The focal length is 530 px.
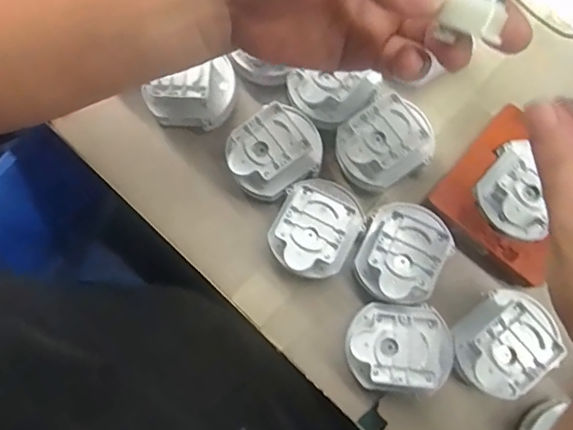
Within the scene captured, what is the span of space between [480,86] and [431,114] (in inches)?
1.68

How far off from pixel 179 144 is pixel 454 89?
0.23 metres

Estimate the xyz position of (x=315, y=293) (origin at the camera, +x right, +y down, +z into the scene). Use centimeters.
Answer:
(2.1, 5.8, 39.3)

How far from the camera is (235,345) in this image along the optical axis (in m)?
0.38

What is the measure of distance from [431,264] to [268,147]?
13.7 centimetres

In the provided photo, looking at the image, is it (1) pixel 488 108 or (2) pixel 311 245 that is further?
(1) pixel 488 108

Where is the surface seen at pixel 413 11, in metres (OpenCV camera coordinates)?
(0.053, -0.085, 0.223)

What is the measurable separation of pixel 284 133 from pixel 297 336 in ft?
0.48

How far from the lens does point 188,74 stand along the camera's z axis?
0.38m

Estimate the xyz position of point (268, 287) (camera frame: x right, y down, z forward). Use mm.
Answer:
(-14, 55, 396)

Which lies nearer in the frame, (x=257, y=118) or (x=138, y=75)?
(x=138, y=75)

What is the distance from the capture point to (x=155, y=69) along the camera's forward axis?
30.4 centimetres

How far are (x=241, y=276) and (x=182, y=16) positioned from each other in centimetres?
20.1

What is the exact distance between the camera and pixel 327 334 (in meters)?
0.38

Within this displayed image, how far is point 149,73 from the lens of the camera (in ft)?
1.01

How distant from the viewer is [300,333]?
0.39 m

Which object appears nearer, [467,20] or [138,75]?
[467,20]

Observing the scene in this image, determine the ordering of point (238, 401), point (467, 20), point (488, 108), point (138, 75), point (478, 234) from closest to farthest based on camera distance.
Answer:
point (467, 20) → point (138, 75) → point (238, 401) → point (478, 234) → point (488, 108)

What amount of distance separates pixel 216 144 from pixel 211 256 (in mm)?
90

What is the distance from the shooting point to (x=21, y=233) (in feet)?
2.09

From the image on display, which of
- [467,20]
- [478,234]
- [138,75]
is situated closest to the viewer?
[467,20]

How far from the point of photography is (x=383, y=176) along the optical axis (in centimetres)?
38.7

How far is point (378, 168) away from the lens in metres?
0.38
